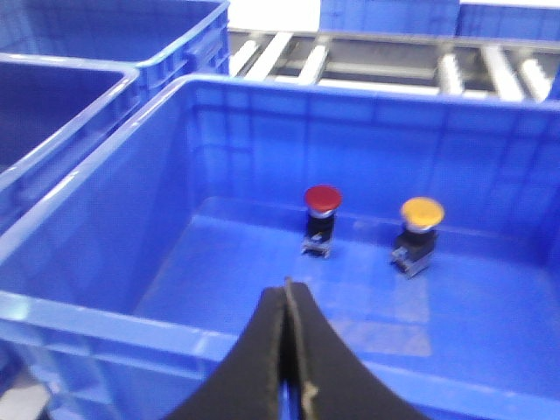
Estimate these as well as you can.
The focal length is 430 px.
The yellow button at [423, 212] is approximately 3.7 centimetres in width.
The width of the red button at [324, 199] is 3.7 centimetres.
